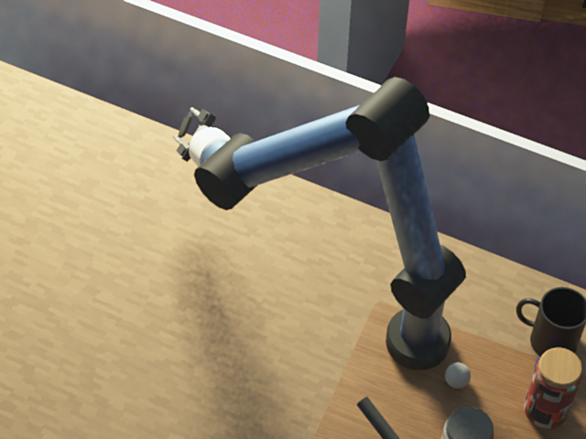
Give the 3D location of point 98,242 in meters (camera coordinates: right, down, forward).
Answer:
(-0.349, 0.042, 2.463)

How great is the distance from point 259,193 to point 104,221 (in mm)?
288

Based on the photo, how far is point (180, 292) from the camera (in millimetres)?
2404

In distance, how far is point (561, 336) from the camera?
2263 mm

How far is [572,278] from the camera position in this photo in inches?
104.69

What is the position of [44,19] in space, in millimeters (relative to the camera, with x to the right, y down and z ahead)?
(-507, -408, 2800)

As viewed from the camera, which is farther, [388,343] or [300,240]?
[300,240]

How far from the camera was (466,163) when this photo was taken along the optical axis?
8.330 feet

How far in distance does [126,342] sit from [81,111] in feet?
1.73

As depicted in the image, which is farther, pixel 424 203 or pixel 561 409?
pixel 561 409

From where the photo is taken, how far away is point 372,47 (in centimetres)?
334.9

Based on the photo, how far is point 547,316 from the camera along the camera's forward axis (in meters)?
2.36

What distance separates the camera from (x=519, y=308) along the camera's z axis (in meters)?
2.32

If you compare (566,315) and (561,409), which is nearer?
(561,409)

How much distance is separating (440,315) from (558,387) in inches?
8.92

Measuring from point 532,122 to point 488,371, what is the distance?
1.35m

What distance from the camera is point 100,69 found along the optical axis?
2.84m

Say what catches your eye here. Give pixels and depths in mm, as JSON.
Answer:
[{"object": "ball", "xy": [458, 375], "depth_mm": 2268}]
